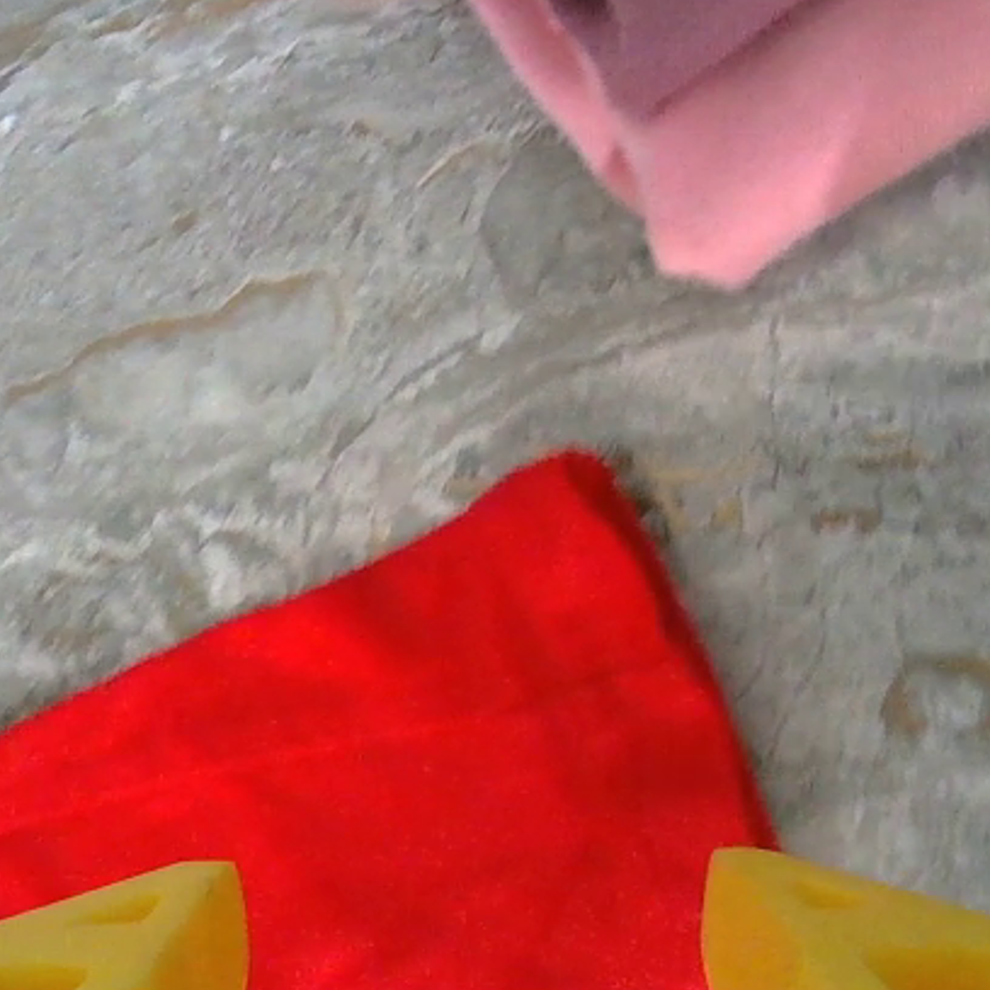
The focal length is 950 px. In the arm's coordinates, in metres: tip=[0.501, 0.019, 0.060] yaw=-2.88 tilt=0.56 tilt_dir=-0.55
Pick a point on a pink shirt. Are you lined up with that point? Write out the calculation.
Pink shirt: at (828, 105)
Spot straight below the gripper: (588, 785)
Gap right in the image ≈ 0.033 m
Gap up in the image ≈ 0.079 m
Image right, in the arm's axes = (cos(yaw), sin(yaw)) = (cos(-2.88), sin(-2.88)) = (-0.966, -0.259)
Image up, in the arm's axes = (-sin(yaw), cos(yaw)) = (0.259, -0.966)
Move = gap right · image right + gap up · image up = 0.033 · (-0.966, -0.259) + 0.079 · (0.259, -0.966) = (-0.011, -0.085) m
Goal = tip + move = (0.501, 0.019) + (-0.011, -0.085) = (0.490, -0.066) m
Distance to move = √((-0.011)² + (-0.085)²) = 0.086 m
Lined up (within 0.02 m)? 0.086 ≥ 0.02, so no
